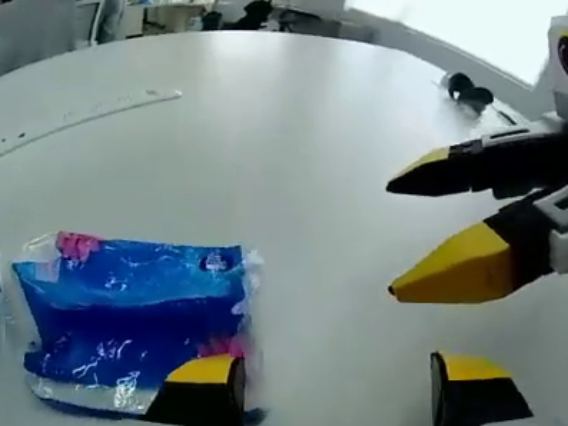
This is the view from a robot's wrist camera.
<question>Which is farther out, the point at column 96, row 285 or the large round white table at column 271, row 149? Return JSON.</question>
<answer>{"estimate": "large round white table at column 271, row 149"}</answer>
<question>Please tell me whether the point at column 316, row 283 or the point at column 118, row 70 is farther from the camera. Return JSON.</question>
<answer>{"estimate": "point at column 118, row 70"}</answer>
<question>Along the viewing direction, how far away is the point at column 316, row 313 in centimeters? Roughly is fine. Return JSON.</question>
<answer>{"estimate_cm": 17}</answer>
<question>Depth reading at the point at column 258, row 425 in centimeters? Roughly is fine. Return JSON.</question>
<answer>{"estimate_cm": 12}</answer>
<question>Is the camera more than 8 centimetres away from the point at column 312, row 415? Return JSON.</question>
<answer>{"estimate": true}</answer>
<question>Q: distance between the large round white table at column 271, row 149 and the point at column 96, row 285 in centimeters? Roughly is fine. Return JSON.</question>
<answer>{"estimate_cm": 21}</answer>
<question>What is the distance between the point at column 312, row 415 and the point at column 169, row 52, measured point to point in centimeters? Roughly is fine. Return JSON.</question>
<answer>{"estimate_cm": 71}</answer>
